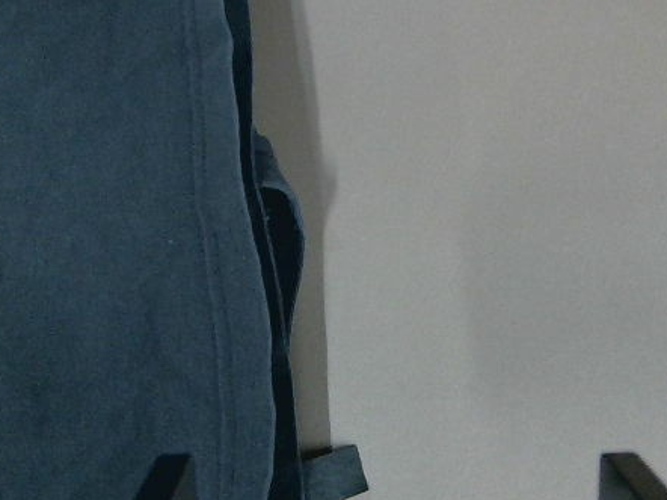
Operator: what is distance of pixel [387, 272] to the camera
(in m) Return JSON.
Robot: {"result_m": 0.261}
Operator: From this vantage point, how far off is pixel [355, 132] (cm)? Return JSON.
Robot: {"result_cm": 27.9}
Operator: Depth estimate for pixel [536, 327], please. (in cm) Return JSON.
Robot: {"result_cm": 24.7}
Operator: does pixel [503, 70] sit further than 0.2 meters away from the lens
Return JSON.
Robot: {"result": true}
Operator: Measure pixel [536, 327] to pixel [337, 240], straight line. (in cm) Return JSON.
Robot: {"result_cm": 7.9}
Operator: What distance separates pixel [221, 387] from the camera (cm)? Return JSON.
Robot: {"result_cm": 25.1}
